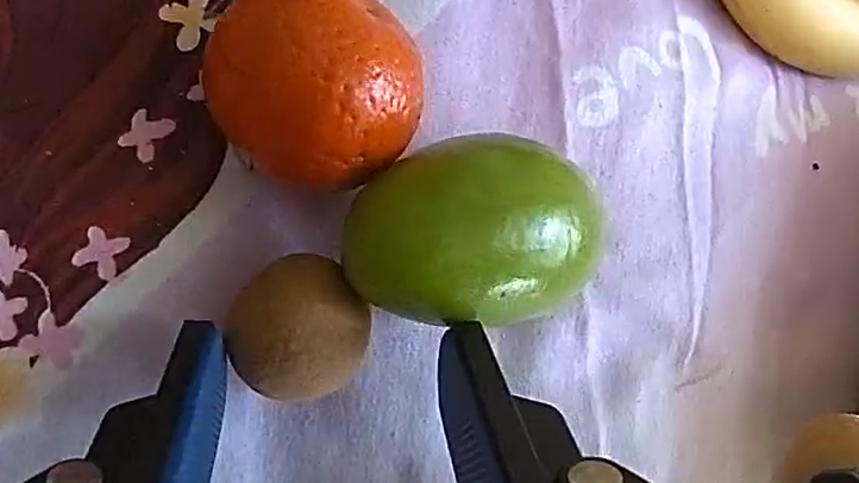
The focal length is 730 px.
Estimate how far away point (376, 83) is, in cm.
12.0
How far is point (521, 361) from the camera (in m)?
0.15
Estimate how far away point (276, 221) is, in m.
0.14
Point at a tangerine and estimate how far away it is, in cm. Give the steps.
Location: (312, 71)
Edges: (234, 1), (393, 160)
Apparent span = sqrt((393 - 234)^2 + (160 - 1)^2) = 225 px
Real span: about 3.9 cm
Depth = focal length * real span / apparent span = 730 * 3.9 / 225 = 12.7 cm
